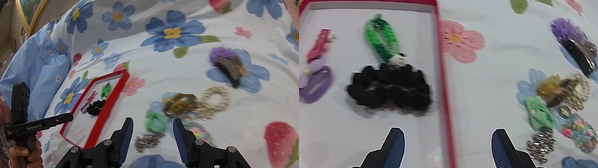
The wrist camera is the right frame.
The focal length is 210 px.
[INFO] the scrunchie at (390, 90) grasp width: 4.9 cm
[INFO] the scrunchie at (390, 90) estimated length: 8.8 cm
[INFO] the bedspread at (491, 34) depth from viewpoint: 32.0 cm
